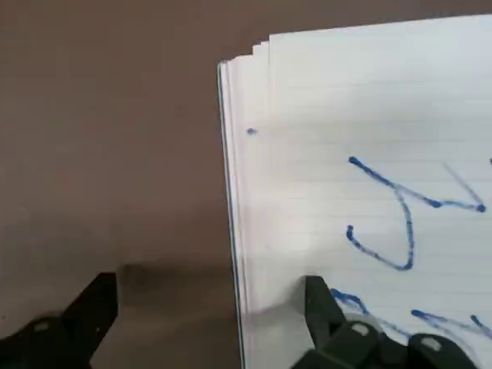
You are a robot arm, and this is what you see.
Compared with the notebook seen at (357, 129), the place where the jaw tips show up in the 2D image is lower.
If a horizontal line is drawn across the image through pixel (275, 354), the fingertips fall above it.
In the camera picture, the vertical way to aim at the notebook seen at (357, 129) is up.
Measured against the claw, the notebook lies right.
